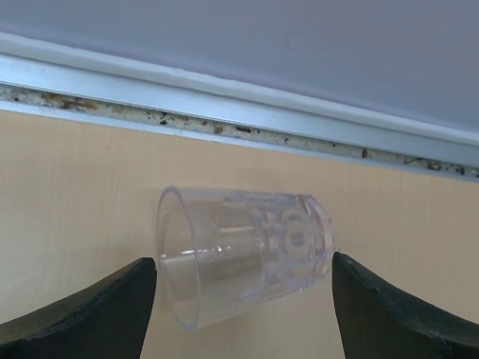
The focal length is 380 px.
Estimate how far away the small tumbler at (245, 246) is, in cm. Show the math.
Actual size ≈ 6.5 cm
Endpoints: (245, 191), (245, 310)
Size in the image = 310 - 191 = 119 px
Depth = focal length × actual size / size in the image = 380 × 6.5 / 119 = 20.8 cm
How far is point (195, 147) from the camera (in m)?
0.212
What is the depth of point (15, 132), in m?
0.183
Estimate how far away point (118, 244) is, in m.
0.193
